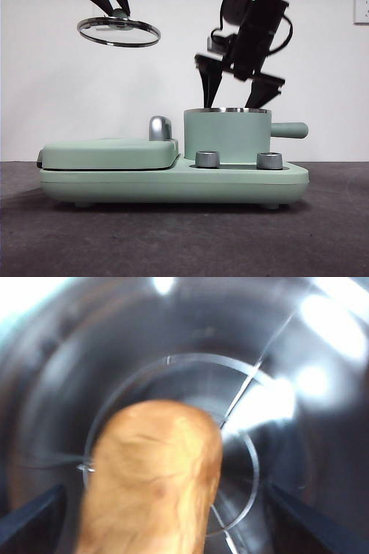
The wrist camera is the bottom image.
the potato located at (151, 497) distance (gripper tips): 1 centimeter.
